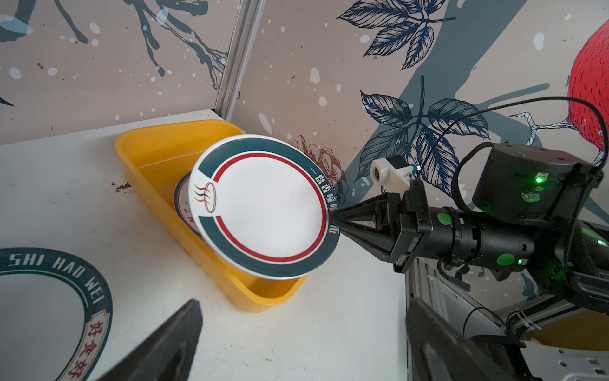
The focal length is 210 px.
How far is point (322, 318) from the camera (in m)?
0.36
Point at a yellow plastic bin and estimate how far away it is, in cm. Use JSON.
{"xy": [148, 145], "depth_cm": 37.5}
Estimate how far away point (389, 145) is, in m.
0.54
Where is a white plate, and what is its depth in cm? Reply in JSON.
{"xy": [263, 205], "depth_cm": 25.8}
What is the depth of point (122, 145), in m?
0.32
